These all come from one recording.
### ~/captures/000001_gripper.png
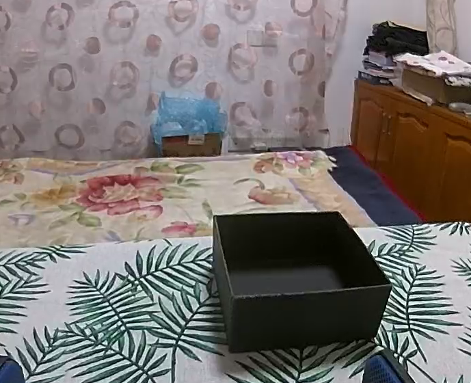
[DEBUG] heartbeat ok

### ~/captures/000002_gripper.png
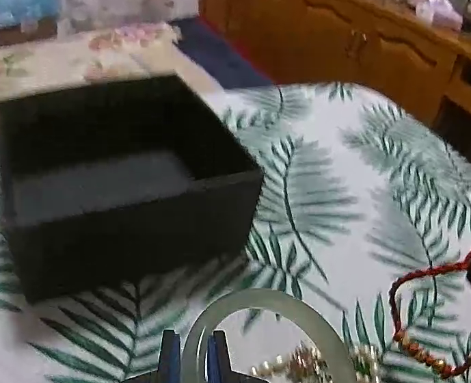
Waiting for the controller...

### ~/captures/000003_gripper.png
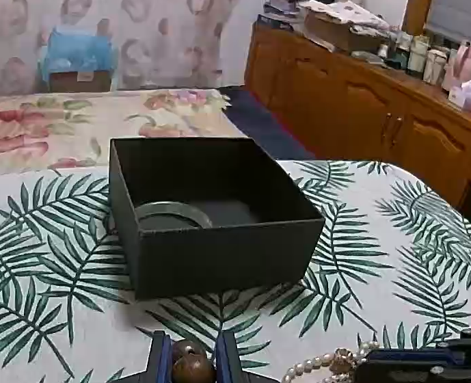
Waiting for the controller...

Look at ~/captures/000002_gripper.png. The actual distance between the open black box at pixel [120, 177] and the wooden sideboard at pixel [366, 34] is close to 1385 mm.
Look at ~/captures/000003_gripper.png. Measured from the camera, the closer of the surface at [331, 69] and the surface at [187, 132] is the surface at [187, 132].
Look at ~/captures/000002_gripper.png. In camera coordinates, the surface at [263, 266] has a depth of 238 mm.
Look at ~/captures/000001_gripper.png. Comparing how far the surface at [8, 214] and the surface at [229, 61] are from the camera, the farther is the surface at [229, 61].
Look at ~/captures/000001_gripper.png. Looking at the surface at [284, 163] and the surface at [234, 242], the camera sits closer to the surface at [234, 242].
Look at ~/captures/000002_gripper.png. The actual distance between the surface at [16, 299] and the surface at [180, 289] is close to 88 mm.
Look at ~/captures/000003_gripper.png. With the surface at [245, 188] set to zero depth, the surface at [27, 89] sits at 1533 mm.
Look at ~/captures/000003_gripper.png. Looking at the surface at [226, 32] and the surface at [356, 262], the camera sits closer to the surface at [356, 262].
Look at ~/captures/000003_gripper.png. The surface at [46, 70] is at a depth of 1824 mm.
